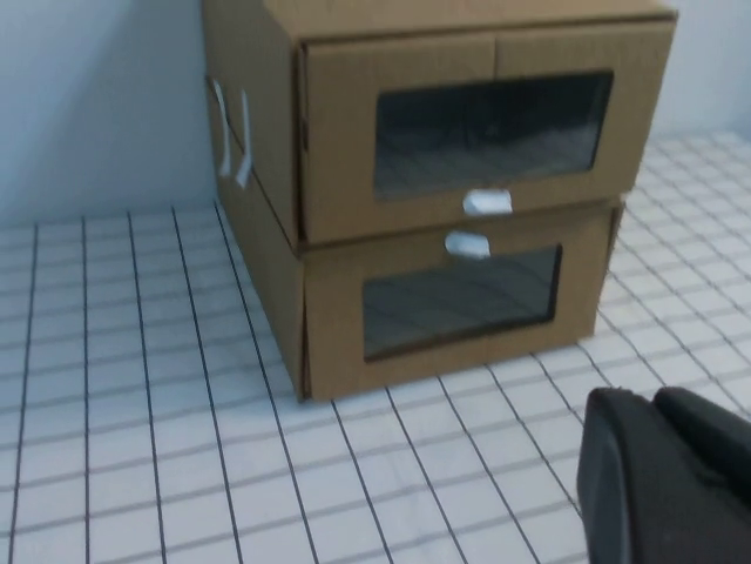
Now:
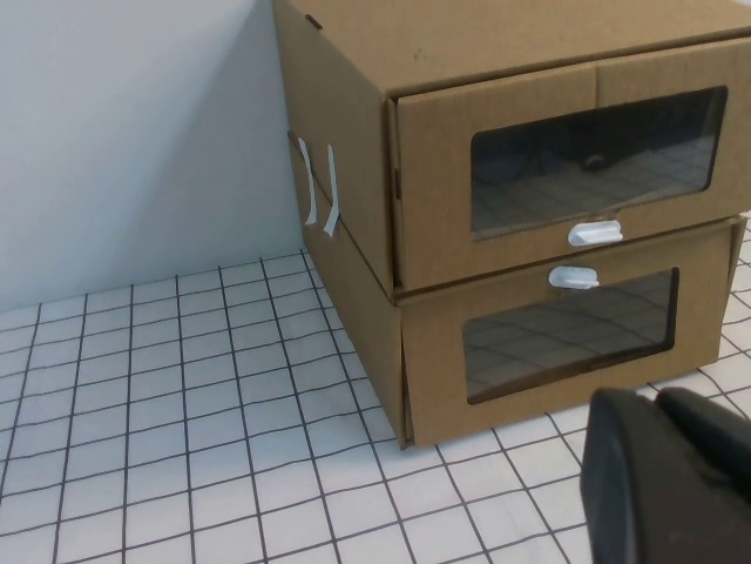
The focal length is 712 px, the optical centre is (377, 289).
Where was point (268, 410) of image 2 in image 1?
[170, 358]
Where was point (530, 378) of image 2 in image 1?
[426, 336]
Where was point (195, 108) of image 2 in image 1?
[108, 49]
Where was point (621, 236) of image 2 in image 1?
[511, 208]
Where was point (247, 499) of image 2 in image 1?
[143, 443]
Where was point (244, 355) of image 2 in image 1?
[150, 303]
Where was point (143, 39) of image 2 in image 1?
out of view
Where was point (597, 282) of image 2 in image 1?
[489, 251]
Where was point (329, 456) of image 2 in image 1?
[228, 405]
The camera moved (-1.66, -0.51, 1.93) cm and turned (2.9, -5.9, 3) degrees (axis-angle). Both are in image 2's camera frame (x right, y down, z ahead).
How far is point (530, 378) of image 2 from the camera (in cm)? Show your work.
Match in image 1: (426, 336)
Lens distortion: small
Without the rotation = (426, 336) rotated by (-2.9, 5.9, -3) degrees = (504, 369)
Disparity in x = 504 − 530 = -26 px
Pixels from centre = 504 − 377 = 127 px
Depth = (focal length × move right − pixels from centre × move ahead) ÷ disparity = (712 × (-1.66) − 127 × 1.93) ÷ (-26) = (-1181.92 − 245.11) ÷ (-26) = -1427.03 ÷ (-26) = 54.9 cm
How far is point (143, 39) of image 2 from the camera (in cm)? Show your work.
Match in image 1: out of view, so can't triangulate
Depth by eye ≈ 66.3 cm
